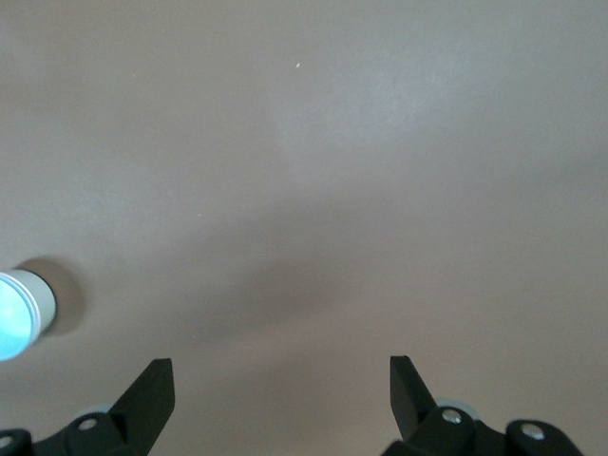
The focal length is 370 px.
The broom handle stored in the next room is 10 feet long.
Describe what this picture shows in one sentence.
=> Two black gripper fingers reach in from the bottom edge over a plain greyish-beige surface, with a round white object with a light blue face partly visible at the left.
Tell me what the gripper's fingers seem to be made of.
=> They seem to be made of black plastic or coated metal.
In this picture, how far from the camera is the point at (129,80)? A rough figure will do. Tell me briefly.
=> Estimated at 464mm.
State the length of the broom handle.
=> 10 feet
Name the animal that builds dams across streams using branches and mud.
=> The beaver
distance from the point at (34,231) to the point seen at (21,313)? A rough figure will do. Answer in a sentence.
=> That's roughly 113mm.
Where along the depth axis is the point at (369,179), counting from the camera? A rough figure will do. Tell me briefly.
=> Estimated at 462mm.
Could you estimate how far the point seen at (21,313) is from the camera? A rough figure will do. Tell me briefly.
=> About 481mm from the camera.
